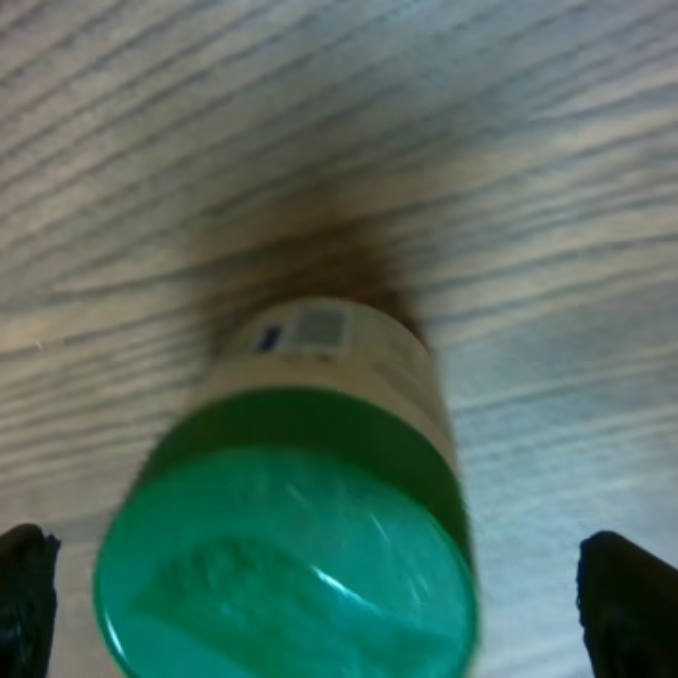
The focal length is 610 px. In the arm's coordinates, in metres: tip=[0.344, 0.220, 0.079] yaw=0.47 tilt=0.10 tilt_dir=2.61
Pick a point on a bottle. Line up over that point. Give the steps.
Bottle: at (285, 565)
Going straight down, the gripper lands at: (330, 560)
Gap right in the image ≈ -0.007 m
Gap up in the image ≈ 0.002 m
Image right, in the arm's axes = (cos(yaw), sin(yaw)) = (cos(0.47), sin(0.47)) = (0.892, 0.453)
Image up, in the arm's axes = (-sin(yaw), cos(yaw)) = (-0.453, 0.892)
Move = gap right × image right + gap up × image up = -0.007 × (0.892, 0.453) + 0.002 × (-0.453, 0.892) = (-0.007, -0.001) m
New position = tip + move = (0.344, 0.220) + (-0.007, -0.001) = (0.337, 0.219) m
Distance to move = √((-0.007)² + (-0.001)²) = 0.007 m
Lined up before the move (within 0.02 m)? 0.007 < 0.02, so yes
